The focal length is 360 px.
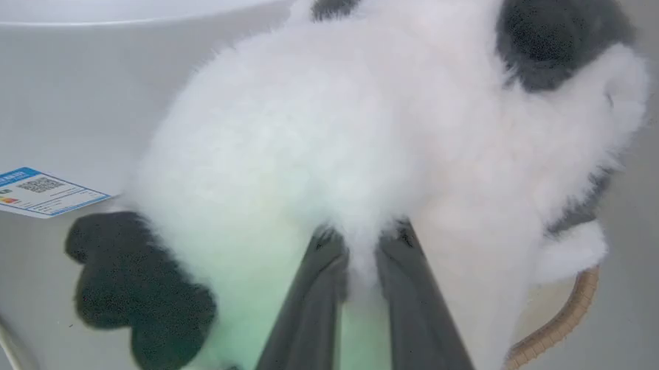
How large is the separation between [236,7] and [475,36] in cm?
15.8

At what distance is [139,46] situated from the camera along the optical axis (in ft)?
0.71

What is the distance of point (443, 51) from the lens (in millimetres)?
101

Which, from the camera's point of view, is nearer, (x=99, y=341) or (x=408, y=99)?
(x=408, y=99)

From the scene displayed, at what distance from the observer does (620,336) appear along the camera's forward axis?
1.136 ft

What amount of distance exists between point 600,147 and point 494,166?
0.137 ft

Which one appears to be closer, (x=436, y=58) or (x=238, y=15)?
(x=436, y=58)

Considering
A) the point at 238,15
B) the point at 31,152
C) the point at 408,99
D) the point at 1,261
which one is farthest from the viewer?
the point at 1,261

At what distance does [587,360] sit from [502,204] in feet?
1.20

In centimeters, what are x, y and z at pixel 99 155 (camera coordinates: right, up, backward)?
(-19.3, 2.5, -31.5)

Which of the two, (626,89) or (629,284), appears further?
(629,284)

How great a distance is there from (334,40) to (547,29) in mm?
65

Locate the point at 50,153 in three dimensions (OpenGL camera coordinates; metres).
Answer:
(-0.218, 0.025, -0.294)

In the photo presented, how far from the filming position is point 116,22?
0.20 metres

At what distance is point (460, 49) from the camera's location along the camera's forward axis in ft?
0.33

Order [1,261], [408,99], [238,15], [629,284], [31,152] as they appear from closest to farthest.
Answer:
1. [408,99]
2. [238,15]
3. [31,152]
4. [629,284]
5. [1,261]

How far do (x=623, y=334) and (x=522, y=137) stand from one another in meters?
0.39

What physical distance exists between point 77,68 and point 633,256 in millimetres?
529

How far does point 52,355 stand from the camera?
404 millimetres

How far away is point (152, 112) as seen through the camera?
0.921 feet

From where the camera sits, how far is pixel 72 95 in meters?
0.24

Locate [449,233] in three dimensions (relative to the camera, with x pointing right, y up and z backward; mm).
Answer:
(33, -14, -98)

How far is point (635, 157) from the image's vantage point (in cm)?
39.5
